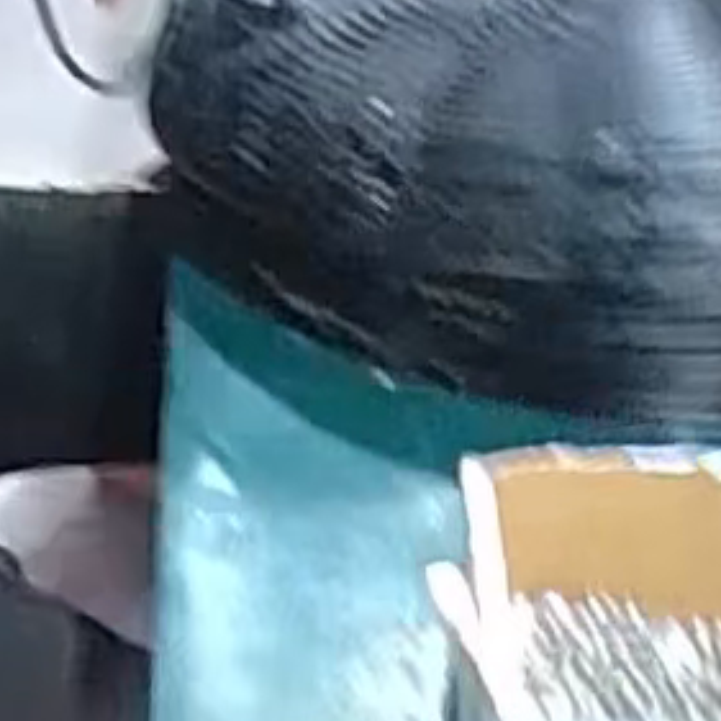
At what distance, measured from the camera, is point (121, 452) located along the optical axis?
106.1 cm

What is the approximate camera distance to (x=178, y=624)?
51.1 centimetres

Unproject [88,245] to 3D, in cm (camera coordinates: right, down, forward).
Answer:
(-16.5, -7.1, 99.1)

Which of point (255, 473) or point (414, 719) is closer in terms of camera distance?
point (414, 719)

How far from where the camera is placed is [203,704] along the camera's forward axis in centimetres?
49.2

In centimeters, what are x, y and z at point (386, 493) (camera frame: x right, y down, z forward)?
(0.9, 4.6, 55.6)

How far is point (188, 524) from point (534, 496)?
12.7 centimetres

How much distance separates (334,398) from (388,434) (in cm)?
3.5

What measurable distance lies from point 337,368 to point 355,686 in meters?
0.168

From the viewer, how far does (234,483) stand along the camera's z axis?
0.576 m

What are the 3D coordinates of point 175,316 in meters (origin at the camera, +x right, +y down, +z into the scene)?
(-0.072, -0.017, 0.634)

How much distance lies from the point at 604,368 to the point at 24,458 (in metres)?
0.575

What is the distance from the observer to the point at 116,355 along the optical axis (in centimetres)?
101.9

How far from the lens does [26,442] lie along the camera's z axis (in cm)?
105.3

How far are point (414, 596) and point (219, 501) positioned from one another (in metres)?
0.086

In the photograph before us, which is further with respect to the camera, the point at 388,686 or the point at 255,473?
the point at 255,473

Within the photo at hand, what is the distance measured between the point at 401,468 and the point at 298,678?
0.098 metres

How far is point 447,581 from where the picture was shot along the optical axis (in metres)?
0.448

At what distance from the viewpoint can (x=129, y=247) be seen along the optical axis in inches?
38.99

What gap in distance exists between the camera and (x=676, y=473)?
18.52 inches
